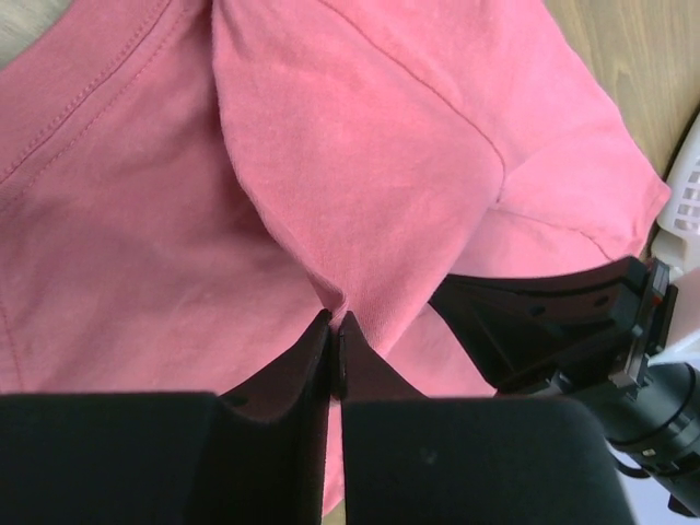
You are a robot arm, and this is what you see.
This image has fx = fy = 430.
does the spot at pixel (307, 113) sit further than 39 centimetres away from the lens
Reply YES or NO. NO
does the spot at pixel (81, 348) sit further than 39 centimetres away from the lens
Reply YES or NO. NO
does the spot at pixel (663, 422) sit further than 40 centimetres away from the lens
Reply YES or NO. NO
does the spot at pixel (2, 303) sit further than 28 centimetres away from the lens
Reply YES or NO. NO
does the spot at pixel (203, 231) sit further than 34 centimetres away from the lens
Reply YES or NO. NO
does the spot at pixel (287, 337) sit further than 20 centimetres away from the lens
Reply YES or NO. YES
